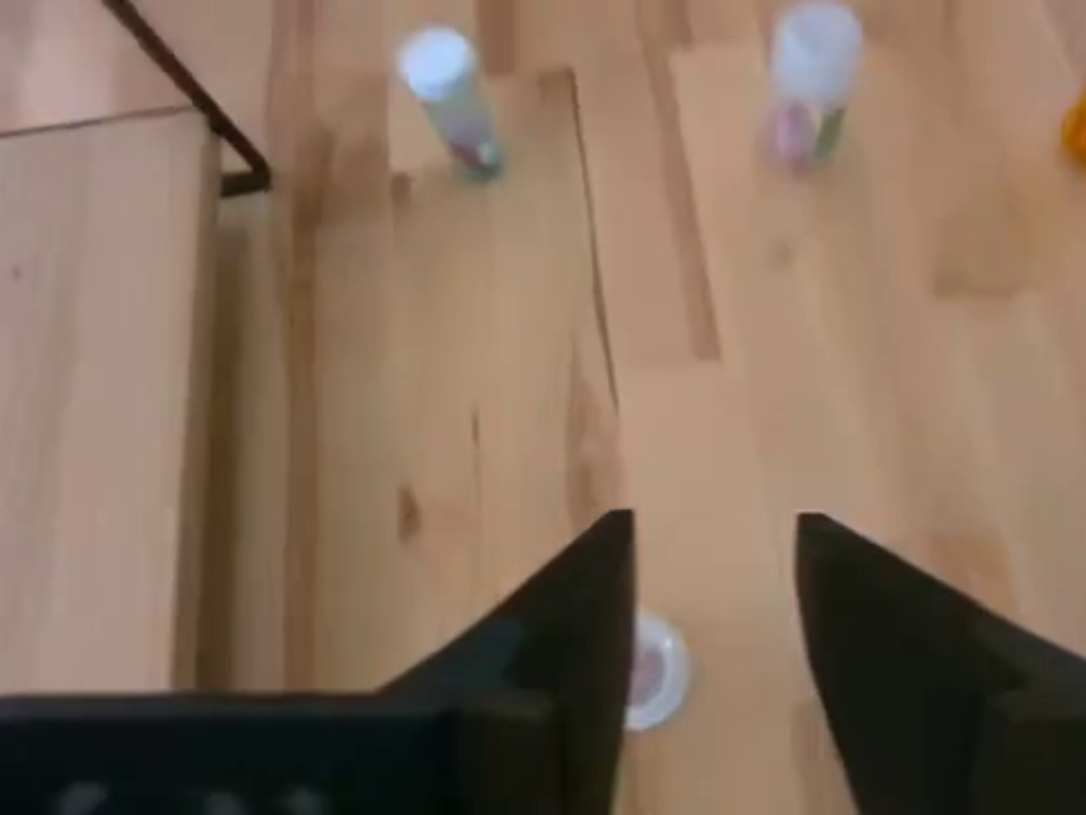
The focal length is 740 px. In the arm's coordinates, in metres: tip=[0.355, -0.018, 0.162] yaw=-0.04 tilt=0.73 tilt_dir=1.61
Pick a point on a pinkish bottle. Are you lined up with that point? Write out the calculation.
Pinkish bottle: pixel (654, 675)
Going straight down, the gripper lands at: (716, 638)
Error right in the image ~ -0.022 m
Error up in the image ~ -0.012 m
Image right, in the arm's axes = (cos(yaw), sin(yaw)) = (cos(-0.04), sin(-0.04)) = (0.999, -0.040)
Image up, in the arm's axes = (-sin(yaw), cos(yaw)) = (0.040, 0.999)
Move = error right * image right + error up * image up = -0.022 * (0.999, -0.040) + (-0.012) * (0.040, 0.999) = (-0.022, -0.011) m
New position = tip + move = (0.355, -0.018) + (-0.022, -0.011) = (0.333, -0.029) m
Distance to move = sqrt((-0.022)**2 + (-0.011)**2) = 0.025 m
Lined up (within 0.02 m)? 0.025 >= 0.02, so no
